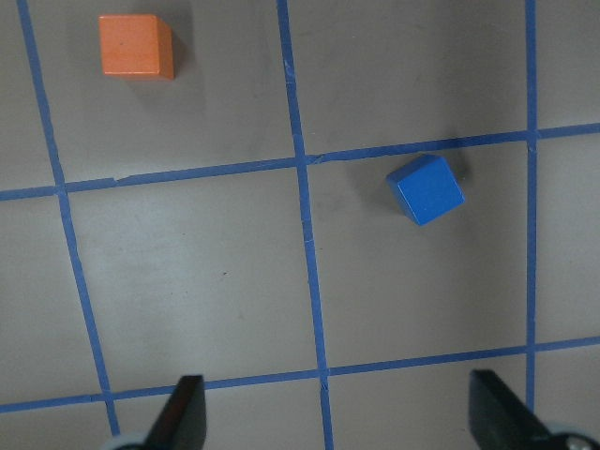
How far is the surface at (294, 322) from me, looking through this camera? 47.9 cm
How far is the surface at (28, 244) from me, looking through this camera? 45.3 cm
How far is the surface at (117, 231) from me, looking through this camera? 45.3 cm
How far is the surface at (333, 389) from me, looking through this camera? 49.8 cm
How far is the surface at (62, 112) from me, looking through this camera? 42.7 cm
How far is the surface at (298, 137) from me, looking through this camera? 43.7 cm
